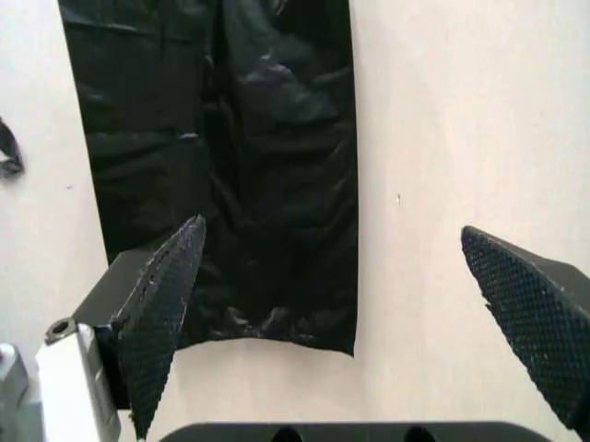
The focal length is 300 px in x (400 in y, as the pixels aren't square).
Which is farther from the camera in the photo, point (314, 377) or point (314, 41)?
point (314, 377)

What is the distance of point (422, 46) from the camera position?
14.01 inches

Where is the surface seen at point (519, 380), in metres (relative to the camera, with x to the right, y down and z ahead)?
(0.323, 0.167, 0.420)

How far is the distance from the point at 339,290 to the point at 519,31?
0.305m

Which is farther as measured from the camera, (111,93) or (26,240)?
(26,240)

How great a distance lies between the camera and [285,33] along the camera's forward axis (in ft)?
1.091

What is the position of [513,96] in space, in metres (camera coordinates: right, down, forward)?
(0.262, -0.113, 0.351)

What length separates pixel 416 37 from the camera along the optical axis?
35.5 cm

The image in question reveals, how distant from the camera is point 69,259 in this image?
50.2 centimetres

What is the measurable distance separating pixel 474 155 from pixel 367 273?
176mm

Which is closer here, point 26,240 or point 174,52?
point 174,52

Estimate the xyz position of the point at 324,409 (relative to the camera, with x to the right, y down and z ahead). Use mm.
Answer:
(52, 222, 475)

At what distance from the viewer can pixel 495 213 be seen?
0.380 metres

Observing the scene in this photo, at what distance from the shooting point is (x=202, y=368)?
0.495 m

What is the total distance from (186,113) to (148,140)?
52 millimetres

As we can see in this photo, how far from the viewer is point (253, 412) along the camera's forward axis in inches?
19.57

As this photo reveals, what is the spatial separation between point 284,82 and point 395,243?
21.7cm

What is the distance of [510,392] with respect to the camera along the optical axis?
425mm

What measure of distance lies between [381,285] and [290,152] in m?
0.192

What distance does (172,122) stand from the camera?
367 millimetres

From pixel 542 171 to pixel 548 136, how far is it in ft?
0.103
